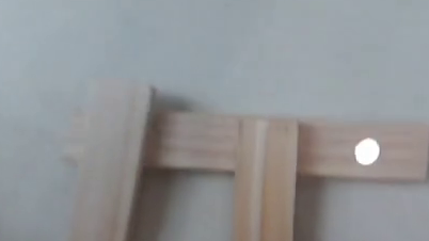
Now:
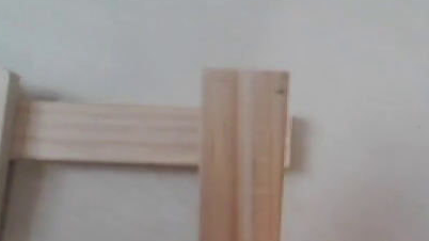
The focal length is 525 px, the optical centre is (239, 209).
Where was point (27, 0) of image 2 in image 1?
[154, 6]
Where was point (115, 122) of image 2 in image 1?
[244, 132]
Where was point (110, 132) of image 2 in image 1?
[239, 143]
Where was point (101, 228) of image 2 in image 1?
[230, 234]
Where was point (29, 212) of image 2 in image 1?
[162, 218]
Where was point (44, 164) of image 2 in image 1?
[173, 171]
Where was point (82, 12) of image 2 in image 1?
[210, 18]
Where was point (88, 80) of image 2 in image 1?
[215, 89]
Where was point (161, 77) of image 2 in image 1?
[288, 85]
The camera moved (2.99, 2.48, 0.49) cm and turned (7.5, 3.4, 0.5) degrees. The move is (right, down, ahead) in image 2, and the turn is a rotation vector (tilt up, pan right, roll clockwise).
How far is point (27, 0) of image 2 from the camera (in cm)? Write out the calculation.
Same point in image 1: (154, 6)
Lens distortion: small
With the camera's turn undone = (154, 6) rotated by (-7.5, -3.4, -0.5) degrees = (124, 81)
Disparity in x = 124 - 27 = 97 px
Pixels from centre = 124 - 239 = -115 px
Depth = (focal length * move right - pixels from centre * move ahead) / disparity = (525 * 2.99 - (-115) * 0.49) / 97 = (1569.75 - (-56.35)) / 97 = 1626.1 / 97 = 16.8 cm
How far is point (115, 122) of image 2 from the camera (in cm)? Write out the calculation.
Same point in image 1: (244, 132)
Lens distortion: small
With the camera's turn undone = (244, 132) rotated by (-7.5, -3.4, -0.5) degrees = (213, 201)
Disparity in x = 213 - 115 = 98 px
Pixels from centre = 213 - 239 = -26 px
Depth = (focal length * move right - pixels from centre * move ahead) / disparity = (525 * 2.99 - (-26) * 0.49) / 98 = (1569.75 - (-12.74)) / 98 = 1582.49 / 98 = 16.1 cm
